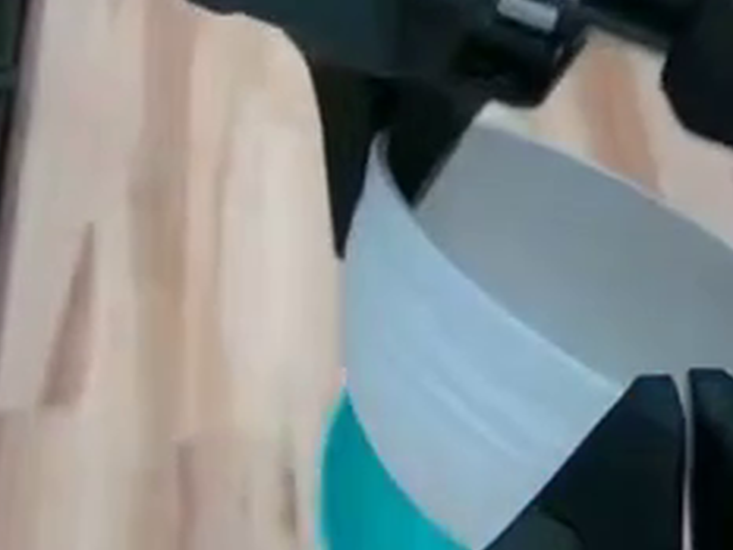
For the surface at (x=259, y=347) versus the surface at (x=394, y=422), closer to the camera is the surface at (x=394, y=422).
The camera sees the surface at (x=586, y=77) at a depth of 61.0 centimeters.
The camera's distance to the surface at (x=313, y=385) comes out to 53.3 centimeters.
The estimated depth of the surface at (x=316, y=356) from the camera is 54.0 centimeters.
